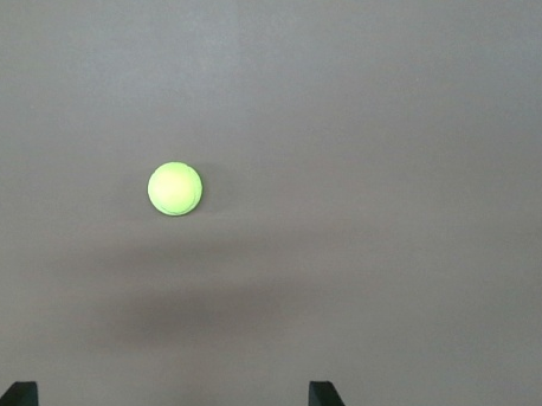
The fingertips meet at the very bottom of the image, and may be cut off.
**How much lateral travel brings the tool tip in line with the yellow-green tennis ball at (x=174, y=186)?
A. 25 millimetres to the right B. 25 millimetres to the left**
B

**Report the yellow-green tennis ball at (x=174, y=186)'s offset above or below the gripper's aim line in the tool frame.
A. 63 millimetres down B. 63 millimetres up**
B

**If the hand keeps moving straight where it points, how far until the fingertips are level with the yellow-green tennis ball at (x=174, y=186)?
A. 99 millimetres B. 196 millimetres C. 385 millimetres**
C

